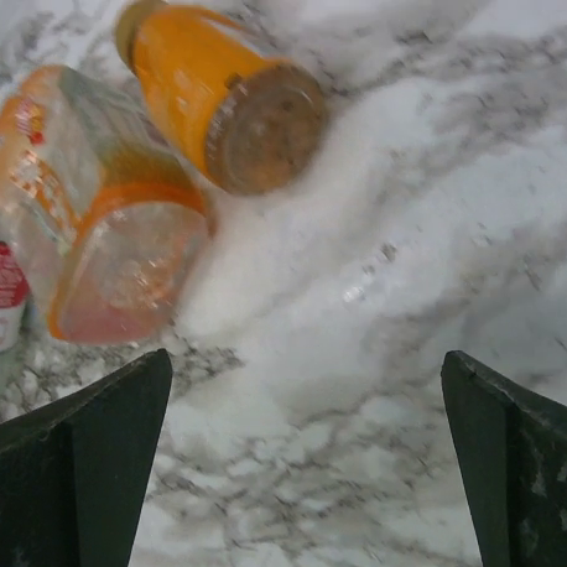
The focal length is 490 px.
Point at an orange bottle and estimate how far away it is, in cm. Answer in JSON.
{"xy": [243, 112], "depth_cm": 19.0}
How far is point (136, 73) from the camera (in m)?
0.237
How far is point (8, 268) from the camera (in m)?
0.326
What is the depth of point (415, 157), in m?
0.210
